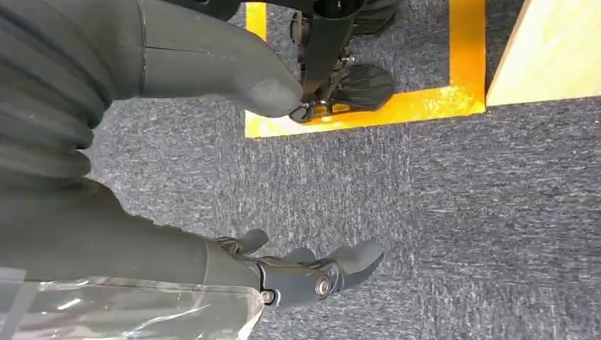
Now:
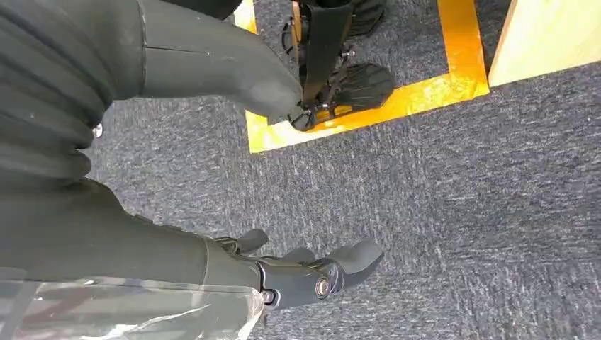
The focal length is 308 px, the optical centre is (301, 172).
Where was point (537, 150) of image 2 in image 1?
[521, 175]
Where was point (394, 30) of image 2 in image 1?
[402, 33]
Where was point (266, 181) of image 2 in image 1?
[257, 167]
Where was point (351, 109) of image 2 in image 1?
[349, 108]
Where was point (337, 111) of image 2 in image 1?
[335, 108]
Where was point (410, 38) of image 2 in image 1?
[417, 45]
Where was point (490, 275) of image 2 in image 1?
[456, 287]
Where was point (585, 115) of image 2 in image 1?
[571, 147]
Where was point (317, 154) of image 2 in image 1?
[310, 148]
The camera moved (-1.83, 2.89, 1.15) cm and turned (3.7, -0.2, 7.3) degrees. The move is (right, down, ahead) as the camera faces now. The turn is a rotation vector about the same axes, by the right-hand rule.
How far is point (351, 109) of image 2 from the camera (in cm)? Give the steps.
In image 1: (349, 108)
Lens distortion: small
With the camera's turn undone = (349, 108) rotated by (-3.7, 0.2, -7.3) degrees = (342, 123)
Parallax in y = 123 - 109 = 14 px
Pixels from centre = 123 - 172 = -49 px
Depth = (focal length * move down - pixels from centre * move ahead) / parallax = (308 * 2.89 - (-49) * 1.15) / 14 = (890.12 - (-56.35)) / 14 = 946.47 / 14 = 67.6 cm
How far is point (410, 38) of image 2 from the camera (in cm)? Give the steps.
In image 1: (417, 45)
Lens distortion: small
With the camera's turn undone = (417, 45) rotated by (-3.7, 0.2, -7.3) degrees = (400, 54)
Parallax in y = 54 - 38 = 16 px
Pixels from centre = 54 - 172 = -118 px
Depth = (focal length * move down - pixels from centre * move ahead) / parallax = (308 * 2.89 - (-118) * 1.15) / 16 = (890.12 - (-135.7)) / 16 = 1025.82 / 16 = 64.1 cm
